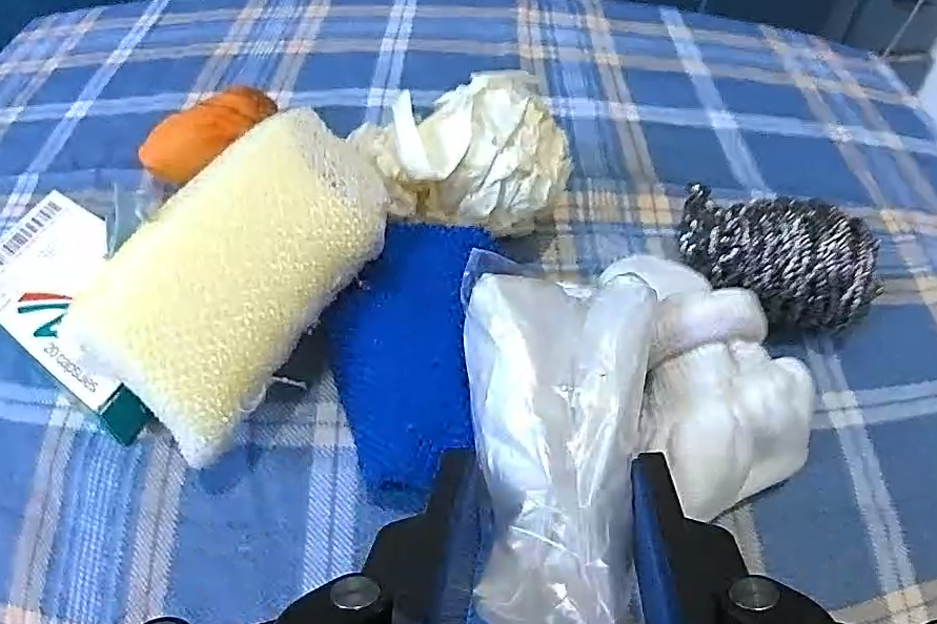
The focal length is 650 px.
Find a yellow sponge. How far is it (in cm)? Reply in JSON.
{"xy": [230, 277], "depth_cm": 14.0}
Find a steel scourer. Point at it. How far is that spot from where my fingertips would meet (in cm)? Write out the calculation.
Where the fingertips would meet: at (561, 469), depth ≈ 13.1 cm
Steel scourer: at (785, 256), depth ≈ 18.7 cm
Forward = object depth − fingertip depth = 18.7 − 13.1 = 5.6 cm
Right of the fingertips ≈ 6.7 cm
Down from the fingertips ≈ -4.8 cm
Straight-line distance = √(forward² + right² + down²) = √(5.6² + 6.7² + (-4.8)²) = 10.0 cm
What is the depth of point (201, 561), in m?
0.133
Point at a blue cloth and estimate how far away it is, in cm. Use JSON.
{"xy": [396, 350], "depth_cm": 15.4}
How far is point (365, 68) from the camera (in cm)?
27.3
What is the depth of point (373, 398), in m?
0.150
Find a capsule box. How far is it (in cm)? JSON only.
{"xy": [39, 298], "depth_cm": 14.7}
